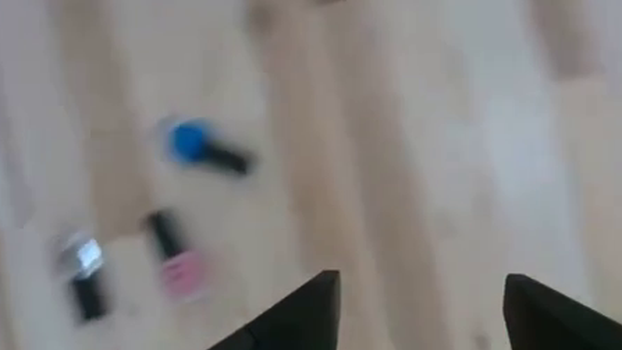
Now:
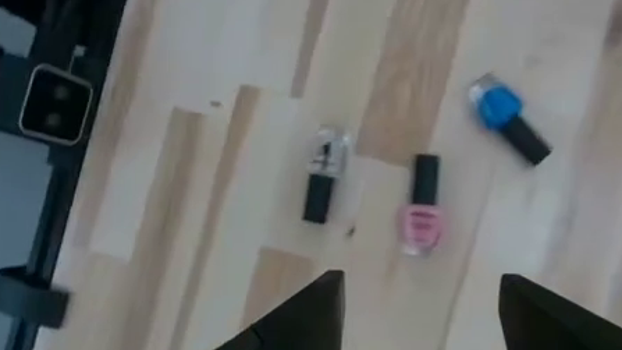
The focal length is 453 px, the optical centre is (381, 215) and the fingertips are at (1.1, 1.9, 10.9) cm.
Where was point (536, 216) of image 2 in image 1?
[271, 212]
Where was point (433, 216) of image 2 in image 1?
[188, 261]
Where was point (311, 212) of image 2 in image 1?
[89, 312]
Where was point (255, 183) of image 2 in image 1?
[35, 312]
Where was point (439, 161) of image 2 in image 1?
[163, 213]
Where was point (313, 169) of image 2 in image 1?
[70, 276]
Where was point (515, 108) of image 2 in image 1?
[196, 136]
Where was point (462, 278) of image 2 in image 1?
[243, 296]
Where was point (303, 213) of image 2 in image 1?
[85, 316]
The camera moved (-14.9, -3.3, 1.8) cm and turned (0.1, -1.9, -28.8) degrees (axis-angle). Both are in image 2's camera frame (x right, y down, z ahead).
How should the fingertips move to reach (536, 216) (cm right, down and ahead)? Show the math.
In image 1: (271, 212)
Lens distortion: small
Without the rotation = (271, 212) rotated by (-0.1, 1.9, 28.8) degrees = (301, 164)
Parallax in x = 301 − 536 = -235 px
Pixels from centre = 301 − 381 = -80 px
Depth = (focal length × move right − pixels from centre × move ahead) ÷ parallax = (453 × (-14.9) − (-80) × 1.8) ÷ (-235) = (-6749.7 − (-144)) ÷ (-235) = -6605.7 ÷ (-235) = 28.1 cm
Right of the camera = (x − centre x) × depth ÷ focal length = (536 − 381) × 28.1 ÷ 453 = 9.6 cm
Down from the camera = (y − centre y) × depth ÷ focal length = (216 − 215) × 28.1 ÷ 453 = 0.1 cm
From the fingertips = (right, down, depth) − fingertips = (9.6, 0.1, 28.1) − (1.1, 1.9, 10.9) = (8.5, -1.8, 17.2) cm
If I closed now, would that point be between the fingertips? no
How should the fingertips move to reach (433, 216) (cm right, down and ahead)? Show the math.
In image 1: (188, 261)
Lens distortion: small
Without the rotation = (188, 261) rotated by (-0.1, 1.9, 28.8) degrees = (206, 167)
Parallax in x = 206 − 433 = -227 px
Pixels from centre = 206 − 381 = -175 px
Depth = (focal length × move right − pixels from centre × move ahead) ÷ parallax = (453 × (-14.9) − (-175) × 1.8) ÷ (-227) = (-6749.7 − (-315)) ÷ (-227) = -6434.7 ÷ (-227) = 28.3 cm
Right of the camera = (x − centre x) × depth ÷ focal length = (433 − 381) × 28.3 ÷ 453 = 3.2 cm
Down from the camera = (y − centre y) × depth ÷ focal length = (216 − 215) × 28.3 ÷ 453 = 0.1 cm
From the fingertips = (right, down, depth) − fingertips = (3.2, 0.1, 28.3) − (1.1, 1.9, 10.9) = (2.1, -1.8, 17.4) cm
If I closed now, would that point be between the fingertips? no
